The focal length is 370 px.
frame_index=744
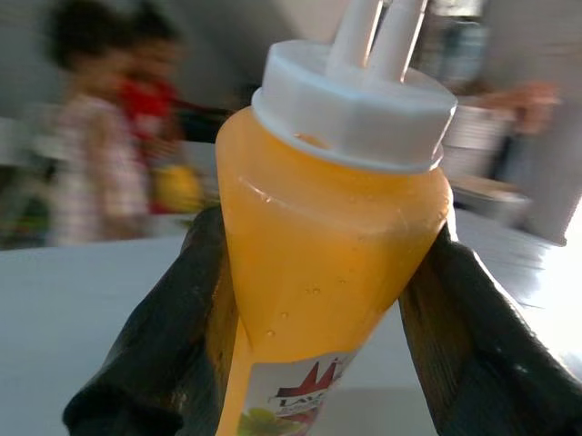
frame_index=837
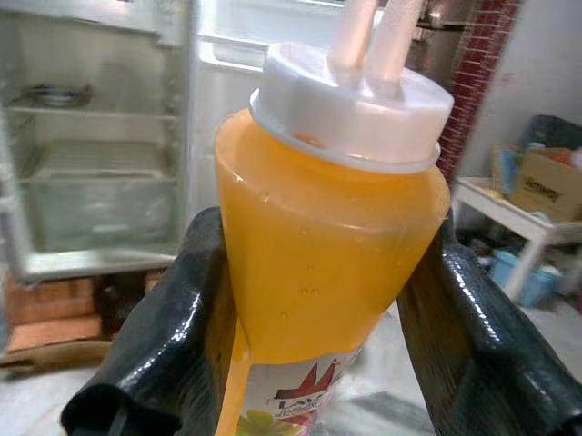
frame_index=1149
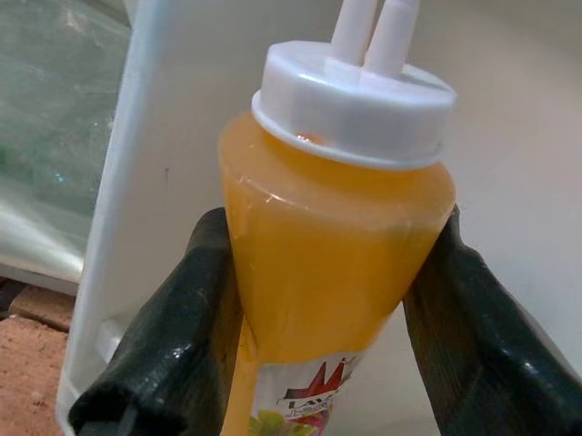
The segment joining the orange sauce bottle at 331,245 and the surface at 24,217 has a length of 38 centimeters.
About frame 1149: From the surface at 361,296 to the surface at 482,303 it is 2 centimeters.
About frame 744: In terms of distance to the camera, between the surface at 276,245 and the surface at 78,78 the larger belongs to the surface at 78,78.
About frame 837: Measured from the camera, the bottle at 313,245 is 6 centimeters away.
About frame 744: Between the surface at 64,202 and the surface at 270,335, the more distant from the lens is the surface at 64,202.
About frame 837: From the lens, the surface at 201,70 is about 75 centimeters away.
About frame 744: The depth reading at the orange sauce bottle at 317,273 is 7 centimeters.
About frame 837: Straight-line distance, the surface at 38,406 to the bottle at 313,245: 111 centimeters.
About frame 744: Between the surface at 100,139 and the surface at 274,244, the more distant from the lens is the surface at 100,139.
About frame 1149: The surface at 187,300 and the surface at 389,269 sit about 4 centimeters from each other.
